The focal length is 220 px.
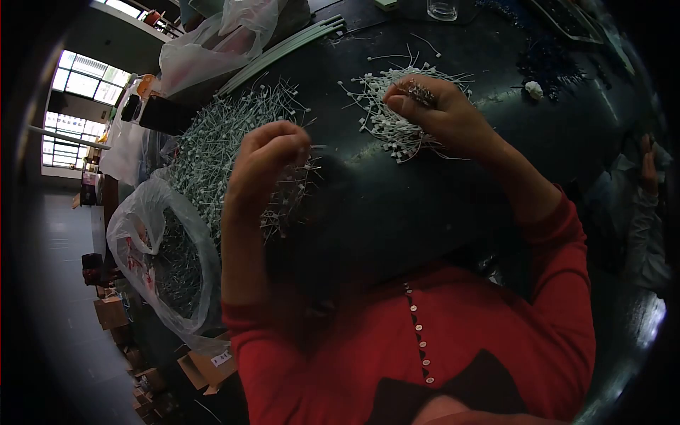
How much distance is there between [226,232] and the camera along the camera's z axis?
0.23m

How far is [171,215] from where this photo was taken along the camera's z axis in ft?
1.20

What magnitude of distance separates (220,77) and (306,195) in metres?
0.37

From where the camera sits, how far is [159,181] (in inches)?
11.56

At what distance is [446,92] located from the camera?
167 millimetres

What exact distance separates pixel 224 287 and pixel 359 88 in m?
0.36

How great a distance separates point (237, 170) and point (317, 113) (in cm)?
18.8

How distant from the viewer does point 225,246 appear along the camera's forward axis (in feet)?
0.77

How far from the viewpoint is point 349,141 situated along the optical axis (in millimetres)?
314

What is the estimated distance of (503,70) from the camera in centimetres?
24.5

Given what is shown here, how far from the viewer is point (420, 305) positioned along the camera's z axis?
266mm

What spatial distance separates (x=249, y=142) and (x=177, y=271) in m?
0.36

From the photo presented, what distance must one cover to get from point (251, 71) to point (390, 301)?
52.2 centimetres

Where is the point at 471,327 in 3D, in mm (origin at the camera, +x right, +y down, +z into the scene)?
(150, 135, 208)

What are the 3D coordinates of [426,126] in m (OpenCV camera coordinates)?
(0.077, -0.088, 0.189)

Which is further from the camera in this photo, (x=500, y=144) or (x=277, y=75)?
(x=277, y=75)

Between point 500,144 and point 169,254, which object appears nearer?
point 500,144

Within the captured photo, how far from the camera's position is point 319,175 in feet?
1.08

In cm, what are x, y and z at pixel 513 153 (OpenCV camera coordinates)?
(17.6, -6.7, 17.4)

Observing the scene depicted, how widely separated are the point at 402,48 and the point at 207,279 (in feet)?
1.78
